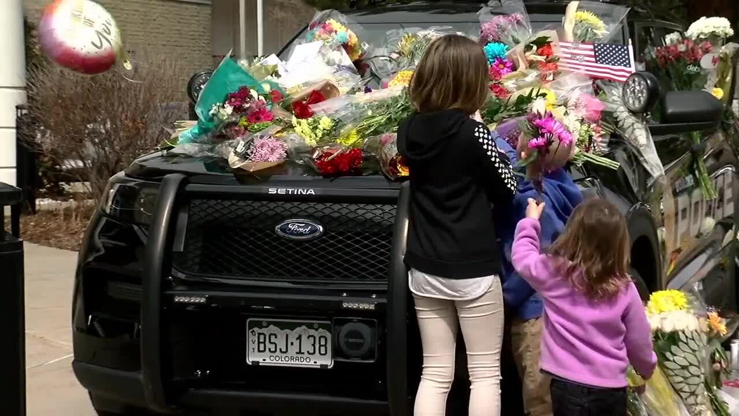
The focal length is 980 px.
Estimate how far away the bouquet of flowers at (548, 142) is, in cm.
344.3
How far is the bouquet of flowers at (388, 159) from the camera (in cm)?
370.7
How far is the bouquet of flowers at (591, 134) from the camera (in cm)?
390.0
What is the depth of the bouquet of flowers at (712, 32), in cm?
565.2
